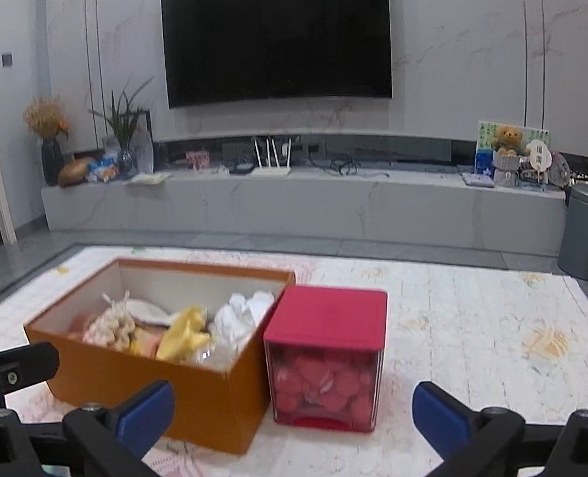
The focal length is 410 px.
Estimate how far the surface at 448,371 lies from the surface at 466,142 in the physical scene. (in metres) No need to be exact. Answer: 1.73 metres
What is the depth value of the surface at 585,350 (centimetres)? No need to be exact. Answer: 50 centimetres
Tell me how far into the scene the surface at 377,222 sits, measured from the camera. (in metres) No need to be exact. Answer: 1.92 metres
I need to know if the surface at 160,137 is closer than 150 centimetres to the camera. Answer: no
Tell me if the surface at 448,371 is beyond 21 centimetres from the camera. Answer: yes
